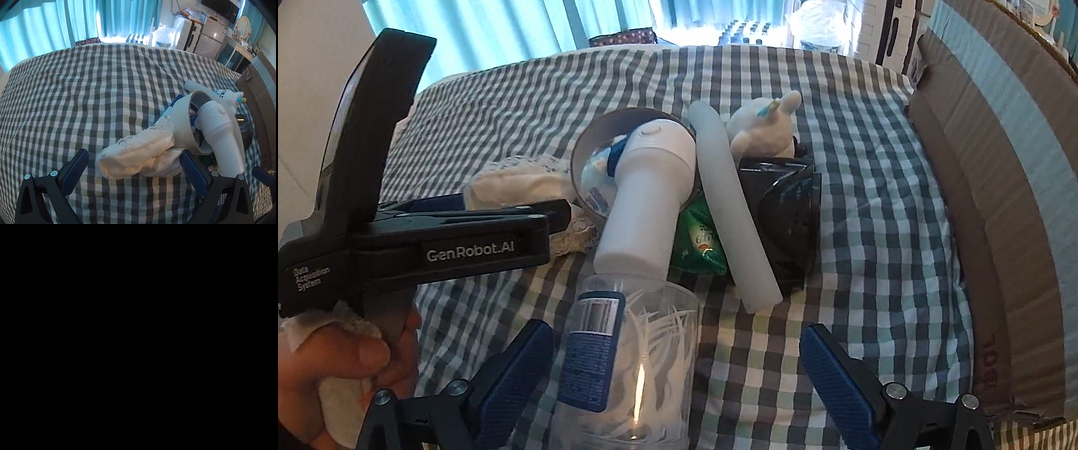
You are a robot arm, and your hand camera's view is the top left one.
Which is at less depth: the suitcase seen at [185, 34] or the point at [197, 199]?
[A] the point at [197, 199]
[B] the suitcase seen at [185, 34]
A
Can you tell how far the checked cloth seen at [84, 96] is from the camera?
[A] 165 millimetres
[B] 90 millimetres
A
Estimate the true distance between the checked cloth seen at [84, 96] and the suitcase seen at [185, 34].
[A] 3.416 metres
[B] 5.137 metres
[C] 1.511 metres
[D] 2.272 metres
C
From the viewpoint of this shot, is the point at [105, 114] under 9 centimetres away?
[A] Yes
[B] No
B
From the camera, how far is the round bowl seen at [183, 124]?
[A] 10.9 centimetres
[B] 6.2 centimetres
A
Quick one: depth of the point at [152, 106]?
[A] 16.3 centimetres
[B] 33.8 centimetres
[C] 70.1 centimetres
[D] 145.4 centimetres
A
